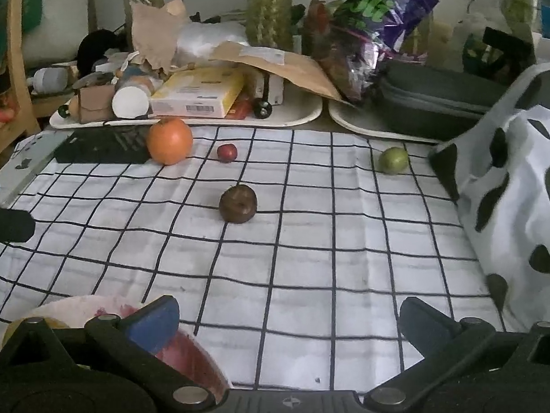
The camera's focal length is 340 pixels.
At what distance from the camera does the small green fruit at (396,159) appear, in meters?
around 0.336 m
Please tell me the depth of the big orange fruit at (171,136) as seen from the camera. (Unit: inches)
around 12.9 in
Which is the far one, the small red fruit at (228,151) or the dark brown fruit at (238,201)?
the small red fruit
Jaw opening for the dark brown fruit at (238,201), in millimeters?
around 33 mm
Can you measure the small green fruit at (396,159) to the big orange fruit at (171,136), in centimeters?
around 23.5 cm
